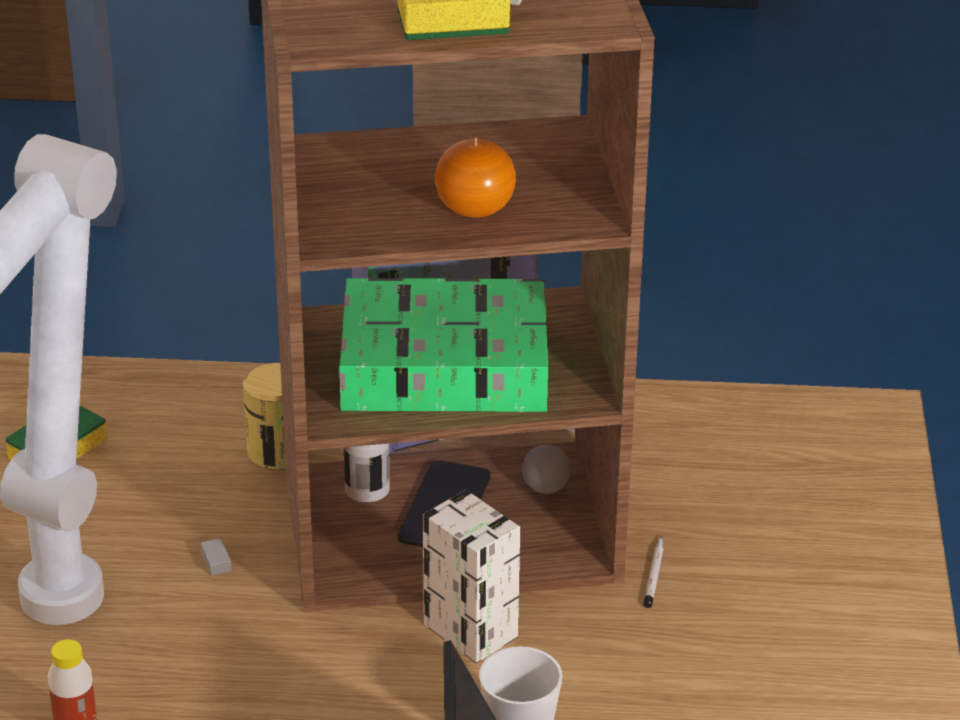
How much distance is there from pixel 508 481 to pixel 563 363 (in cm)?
24.5

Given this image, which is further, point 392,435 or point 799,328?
point 799,328

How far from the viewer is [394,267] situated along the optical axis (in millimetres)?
2739

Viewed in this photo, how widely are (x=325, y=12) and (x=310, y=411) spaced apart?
1.493 ft

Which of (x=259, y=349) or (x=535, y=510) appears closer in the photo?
(x=535, y=510)

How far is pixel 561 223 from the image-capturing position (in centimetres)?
244.9

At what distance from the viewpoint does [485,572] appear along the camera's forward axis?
2528mm

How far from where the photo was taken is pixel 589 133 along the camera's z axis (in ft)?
8.518

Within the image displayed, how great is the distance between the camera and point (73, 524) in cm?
257.4

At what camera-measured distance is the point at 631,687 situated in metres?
2.565

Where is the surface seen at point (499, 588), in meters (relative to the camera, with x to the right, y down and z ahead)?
(0.021, 0.244, 2.560)

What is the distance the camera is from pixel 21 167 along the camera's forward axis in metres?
2.421

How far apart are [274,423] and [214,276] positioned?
1.714 meters

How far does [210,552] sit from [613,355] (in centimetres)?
51.8

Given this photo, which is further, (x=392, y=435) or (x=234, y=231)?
(x=234, y=231)

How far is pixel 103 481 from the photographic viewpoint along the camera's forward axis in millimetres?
2845

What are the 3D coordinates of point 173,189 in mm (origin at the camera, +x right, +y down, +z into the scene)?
(-606, -337, 4747)
